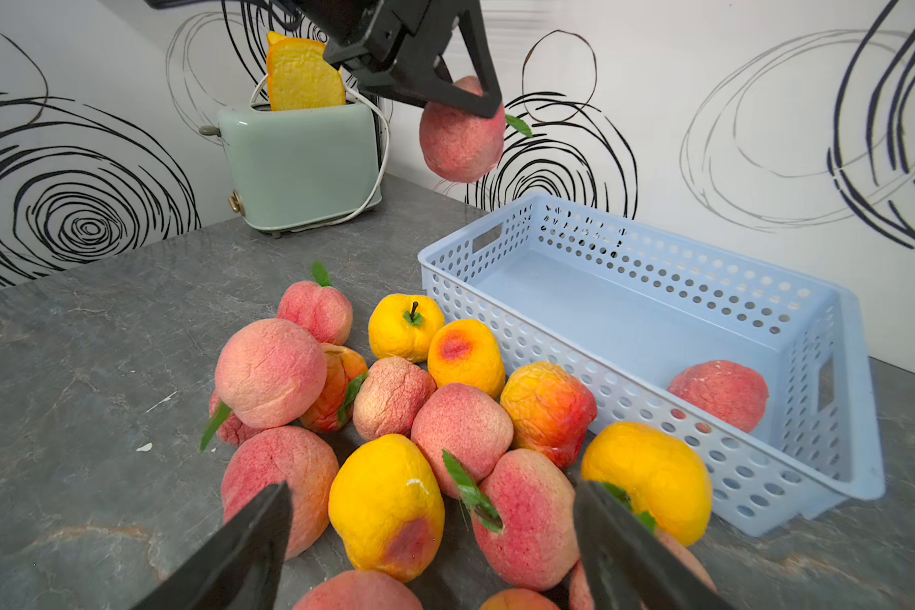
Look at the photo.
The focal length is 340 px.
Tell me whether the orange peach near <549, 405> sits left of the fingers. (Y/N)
N
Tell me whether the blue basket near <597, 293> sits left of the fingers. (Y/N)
N
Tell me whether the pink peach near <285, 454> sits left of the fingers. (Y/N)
Y
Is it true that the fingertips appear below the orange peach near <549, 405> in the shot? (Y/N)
Y.
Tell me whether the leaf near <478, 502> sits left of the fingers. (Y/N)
N
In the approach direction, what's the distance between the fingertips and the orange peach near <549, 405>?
About 12.2 centimeters, forward only.
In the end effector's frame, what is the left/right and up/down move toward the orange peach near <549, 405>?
Move the gripper 8.0 centimeters right and 7.8 centimeters down.
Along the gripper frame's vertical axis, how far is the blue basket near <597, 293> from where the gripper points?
The TCP, moving up or down in the gripper's own frame to center on the blue basket near <597, 293>, needs to go 10.0 centimeters down.
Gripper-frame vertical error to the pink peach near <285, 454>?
For the arm to point straight at the pink peach near <285, 454>, its up/down shift in the gripper frame is 7.6 centimeters down.
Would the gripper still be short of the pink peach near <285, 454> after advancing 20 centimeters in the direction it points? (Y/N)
N
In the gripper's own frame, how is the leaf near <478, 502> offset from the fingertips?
In the end effector's frame, the offset from the fingertips to the leaf near <478, 502> is 2.6 centimeters right, 9.9 centimeters down and 6.7 centimeters forward.
